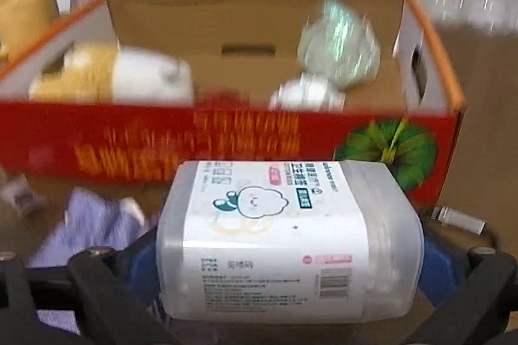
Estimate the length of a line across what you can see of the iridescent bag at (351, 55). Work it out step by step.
Physical size ≈ 7.3 cm
Endpoints: (305, 27), (377, 71)
Apparent size = √((377 - 305)² + (71 - 27)²) = 84 px
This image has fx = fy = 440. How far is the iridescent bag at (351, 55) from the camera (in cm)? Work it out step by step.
Depth = focal length · physical size / apparent size = 440 · 7.3 / 84 = 38.2 cm
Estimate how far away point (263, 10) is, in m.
0.43
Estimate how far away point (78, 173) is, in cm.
27.9
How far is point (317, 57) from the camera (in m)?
0.37
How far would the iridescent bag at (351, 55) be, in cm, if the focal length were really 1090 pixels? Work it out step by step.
Depth = focal length · physical size / apparent size = 1090 · 7.3 / 84 = 94.7 cm
